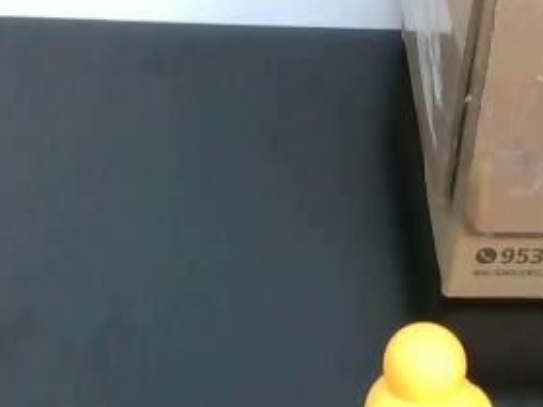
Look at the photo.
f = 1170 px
**Question:** Depth comparison between pixel [381, 41] and pixel [379, 330]: which is farther?
1: pixel [379, 330]
2: pixel [381, 41]
**Answer:** 2

**Question:** how far is it pixel [220, 231] to pixel [268, 260]
1: 0.028 m
2: 0.052 m
**Answer:** 1

**Question:** Would pixel [268, 260] be more than 0.7 m from the camera in this shot?
1: Yes
2: No
**Answer:** 2

**Question:** From the camera, how far is pixel [202, 148]?
1: 0.277 m
2: 2.276 m
3: 0.559 m
4: 1.128 m
**Answer:** 3

**Question:** Find the distance between pixel [202, 148] and pixel [381, 41].
1: 0.138 m
2: 0.258 m
**Answer:** 1

**Question:** In three-dimensional space, how far apart are pixel [379, 330] and pixel [59, 188]?
1: 0.281 m
2: 0.163 m
**Answer:** 2

**Question:** If I'm looking through this camera, how far away is pixel [330, 252]?
1: 0.824 m
2: 0.502 m
3: 1.350 m
**Answer:** 2

**Question:** Estimate how far from the lens pixel [59, 188] is.
1: 1.071 m
2: 0.532 m
**Answer:** 2

